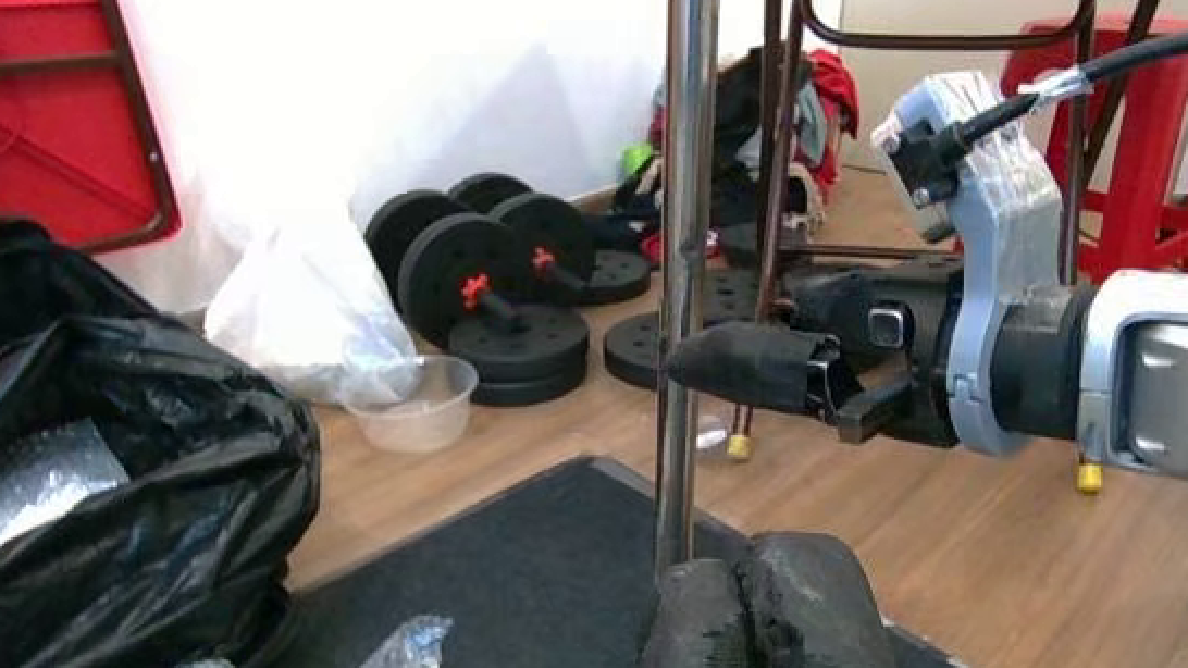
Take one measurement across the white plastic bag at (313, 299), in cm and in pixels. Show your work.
Real size ≈ 24.6 cm
Edges: (243, 256), (411, 359)
Size in the image = √((411 − 243)² + (359 − 256)²) = 197 px
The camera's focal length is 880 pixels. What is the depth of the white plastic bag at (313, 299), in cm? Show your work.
Depth = focal length × real size ÷ size in the image = 880 × 24.6 ÷ 197 = 109.9 cm
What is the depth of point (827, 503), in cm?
99.2
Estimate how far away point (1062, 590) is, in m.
0.894
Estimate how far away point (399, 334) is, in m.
1.138
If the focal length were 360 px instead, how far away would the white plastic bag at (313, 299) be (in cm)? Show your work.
Depth = focal length × real size ÷ size in the image = 360 × 24.6 ÷ 197 = 45.0 cm
